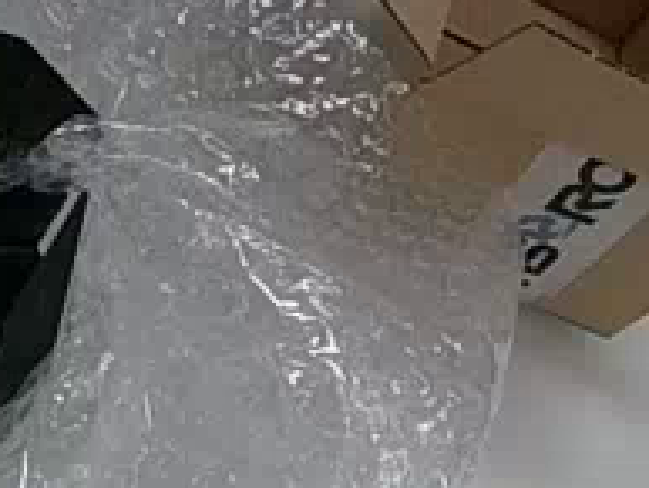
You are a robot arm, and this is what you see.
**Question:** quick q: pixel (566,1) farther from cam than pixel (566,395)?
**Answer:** yes

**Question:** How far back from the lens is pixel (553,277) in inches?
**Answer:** 13 inches

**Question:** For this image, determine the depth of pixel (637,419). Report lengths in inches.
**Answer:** 14 inches

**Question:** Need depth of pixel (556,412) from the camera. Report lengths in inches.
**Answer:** 13 inches

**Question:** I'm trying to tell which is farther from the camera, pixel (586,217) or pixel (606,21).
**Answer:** pixel (606,21)

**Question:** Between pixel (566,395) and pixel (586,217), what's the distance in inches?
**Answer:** 4 inches

